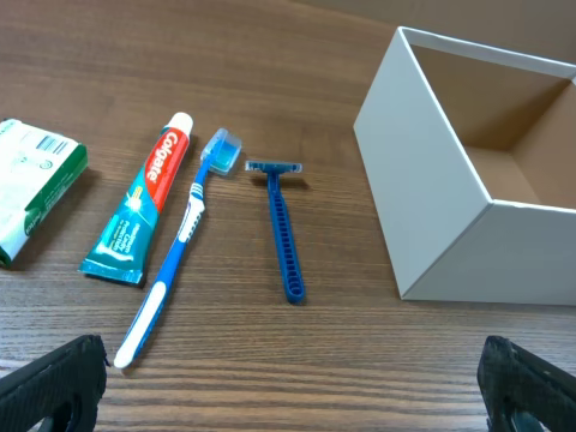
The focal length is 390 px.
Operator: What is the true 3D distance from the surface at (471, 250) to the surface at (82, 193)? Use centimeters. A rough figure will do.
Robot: Approximately 25 centimeters.
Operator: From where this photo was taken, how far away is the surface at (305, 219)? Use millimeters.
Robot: 290 millimeters.
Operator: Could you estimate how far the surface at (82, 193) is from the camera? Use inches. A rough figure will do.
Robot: It's 10 inches away.
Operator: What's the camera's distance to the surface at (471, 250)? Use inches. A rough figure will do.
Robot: The depth is 9 inches.
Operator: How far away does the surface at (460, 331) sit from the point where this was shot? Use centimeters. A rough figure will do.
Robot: Estimated at 26 centimeters.
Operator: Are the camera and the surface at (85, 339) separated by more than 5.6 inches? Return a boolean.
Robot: false
